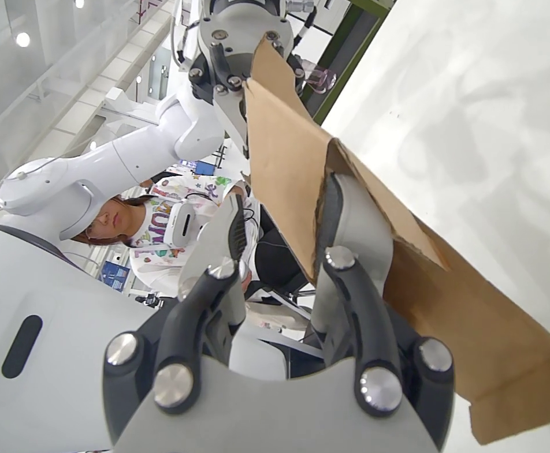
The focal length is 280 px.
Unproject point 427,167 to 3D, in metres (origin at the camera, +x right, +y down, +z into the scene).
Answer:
(0.179, -0.070, 0.305)

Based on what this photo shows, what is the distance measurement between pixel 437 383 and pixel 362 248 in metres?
0.039

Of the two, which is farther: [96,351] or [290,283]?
[290,283]

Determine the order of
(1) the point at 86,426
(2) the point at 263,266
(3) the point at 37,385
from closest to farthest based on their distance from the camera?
(3) the point at 37,385, (1) the point at 86,426, (2) the point at 263,266

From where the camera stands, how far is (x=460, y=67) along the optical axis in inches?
10.58

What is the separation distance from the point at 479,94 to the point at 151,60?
7.092 metres

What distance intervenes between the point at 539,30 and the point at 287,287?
0.837 m

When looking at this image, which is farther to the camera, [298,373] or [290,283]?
[290,283]

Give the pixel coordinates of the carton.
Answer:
(279,163)

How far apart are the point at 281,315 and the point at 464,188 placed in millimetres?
861

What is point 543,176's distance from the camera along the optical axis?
0.610 ft

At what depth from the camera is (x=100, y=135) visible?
5.122m

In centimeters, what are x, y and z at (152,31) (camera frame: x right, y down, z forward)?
(-274.4, -430.8, 557.3)

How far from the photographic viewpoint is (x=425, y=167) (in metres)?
0.308

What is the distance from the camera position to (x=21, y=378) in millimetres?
321

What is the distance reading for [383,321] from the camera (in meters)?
0.071

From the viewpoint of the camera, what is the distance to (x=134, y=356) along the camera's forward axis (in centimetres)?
7.2

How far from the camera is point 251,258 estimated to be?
946mm
